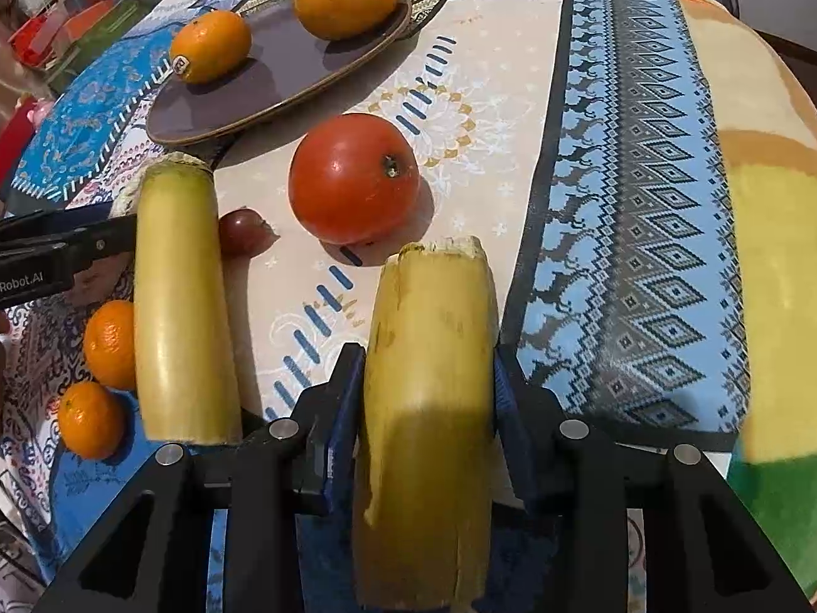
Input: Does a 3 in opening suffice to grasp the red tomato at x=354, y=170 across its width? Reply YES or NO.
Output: YES
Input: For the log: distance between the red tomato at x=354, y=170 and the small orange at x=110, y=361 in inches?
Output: 4.6 in
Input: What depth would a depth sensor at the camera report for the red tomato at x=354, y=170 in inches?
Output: 4.7 in
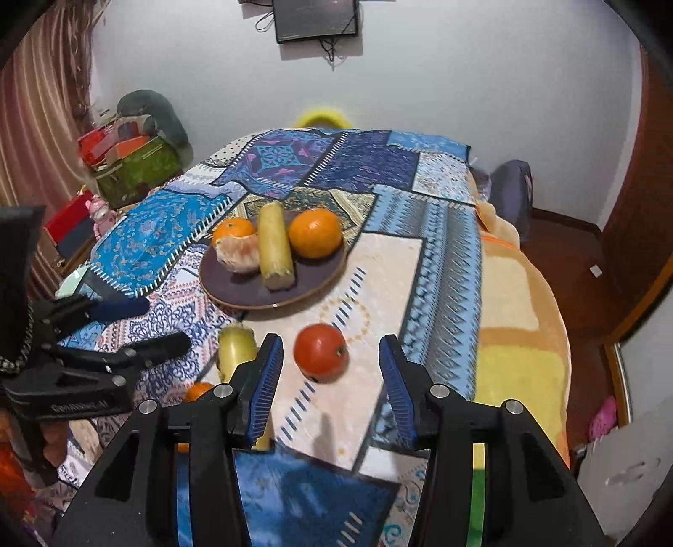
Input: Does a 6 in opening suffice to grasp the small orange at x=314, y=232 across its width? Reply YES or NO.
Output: YES
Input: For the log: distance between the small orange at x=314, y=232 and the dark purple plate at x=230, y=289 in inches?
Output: 4.8 in
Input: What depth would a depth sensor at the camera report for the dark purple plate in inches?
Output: 11.6 in
